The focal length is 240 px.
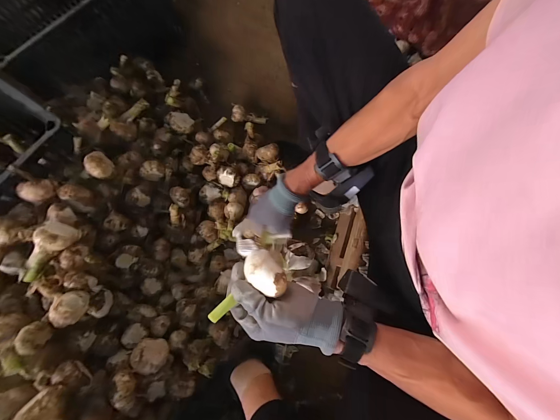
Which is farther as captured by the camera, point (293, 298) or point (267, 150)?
point (267, 150)

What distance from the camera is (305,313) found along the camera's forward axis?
0.901 ft

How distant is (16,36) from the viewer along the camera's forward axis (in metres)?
0.68

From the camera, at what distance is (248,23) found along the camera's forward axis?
810 mm

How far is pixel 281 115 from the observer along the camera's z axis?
764 mm

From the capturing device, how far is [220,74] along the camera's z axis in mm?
803

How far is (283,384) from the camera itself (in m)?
0.57

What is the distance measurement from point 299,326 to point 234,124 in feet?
1.91

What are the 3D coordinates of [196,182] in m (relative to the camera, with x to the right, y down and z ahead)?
(-0.214, -0.069, 0.622)

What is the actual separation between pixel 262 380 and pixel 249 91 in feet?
2.42

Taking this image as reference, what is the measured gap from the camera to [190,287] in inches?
22.96

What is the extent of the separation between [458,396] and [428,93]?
0.31 m

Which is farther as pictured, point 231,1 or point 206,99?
point 231,1

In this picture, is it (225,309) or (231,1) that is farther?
(231,1)

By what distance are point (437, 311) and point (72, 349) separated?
57.8 cm

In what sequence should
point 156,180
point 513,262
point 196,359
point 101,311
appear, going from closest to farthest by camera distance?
point 513,262 → point 101,311 → point 196,359 → point 156,180

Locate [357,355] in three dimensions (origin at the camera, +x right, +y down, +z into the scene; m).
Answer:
(0.084, 0.158, 0.265)

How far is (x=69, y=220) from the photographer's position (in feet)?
1.51

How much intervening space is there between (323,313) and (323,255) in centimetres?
33.6

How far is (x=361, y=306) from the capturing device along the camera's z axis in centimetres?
29.7

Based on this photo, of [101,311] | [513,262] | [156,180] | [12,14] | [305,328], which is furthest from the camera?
[12,14]

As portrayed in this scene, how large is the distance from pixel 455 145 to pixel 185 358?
1.914 feet

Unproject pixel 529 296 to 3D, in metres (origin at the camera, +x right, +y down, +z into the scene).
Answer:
(0.142, 0.049, 0.139)
